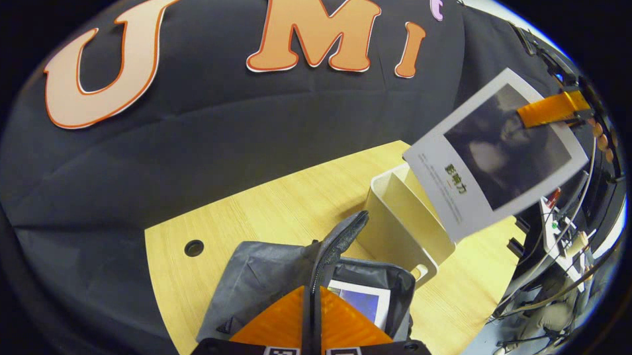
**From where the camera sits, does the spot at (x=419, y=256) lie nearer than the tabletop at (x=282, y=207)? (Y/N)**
Y

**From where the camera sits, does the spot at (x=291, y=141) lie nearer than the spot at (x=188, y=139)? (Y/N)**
N

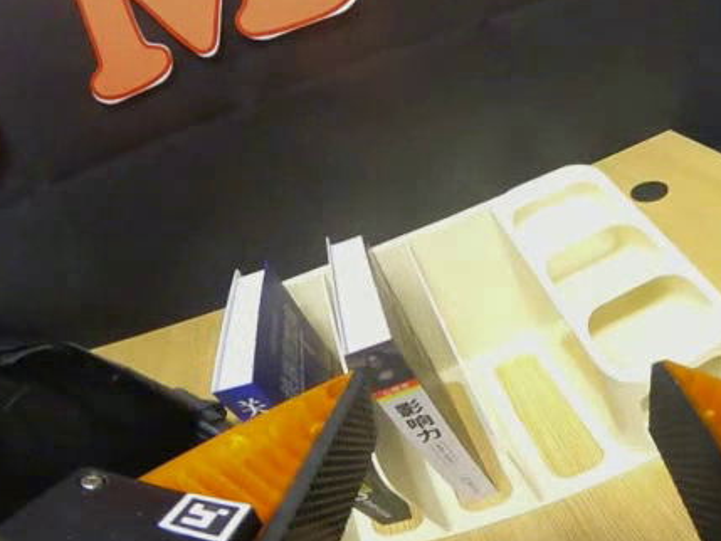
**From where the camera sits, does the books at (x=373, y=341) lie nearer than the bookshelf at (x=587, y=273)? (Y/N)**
Y

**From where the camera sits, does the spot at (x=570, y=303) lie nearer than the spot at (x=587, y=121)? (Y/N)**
Y

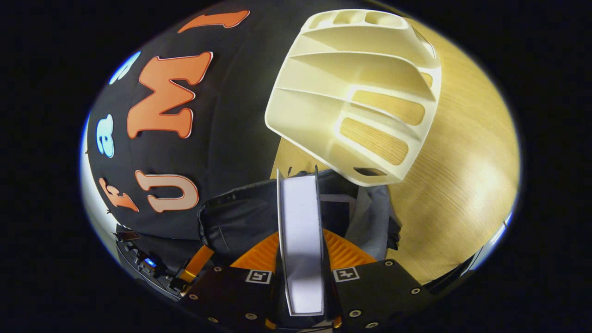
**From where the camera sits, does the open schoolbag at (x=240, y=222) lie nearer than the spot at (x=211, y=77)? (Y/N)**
Y

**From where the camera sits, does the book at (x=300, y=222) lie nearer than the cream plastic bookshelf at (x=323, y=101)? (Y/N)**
Y

